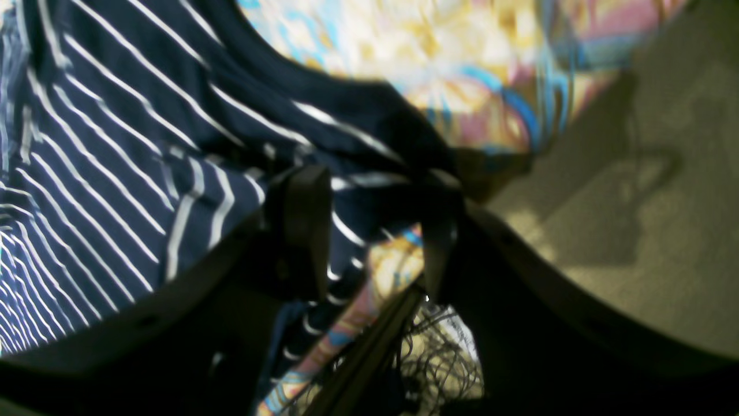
- Do you think the spot at [120, 81] or the spot at [508, 28] is closer to the camera?
- The spot at [508, 28]
- The spot at [310, 379] — depth (m)?
- 0.214 m
- What is the distance between the camera and the spot at [116, 97] (m)?
- 0.236 m
- How far away from the viewer does the spot at [140, 272] sit (m)?
- 0.260 m
- please estimate depth for the spot at [37, 247]
[m]
- 0.309 m
- What is the depth value of the spot at [495, 70] (m)?
- 0.146 m
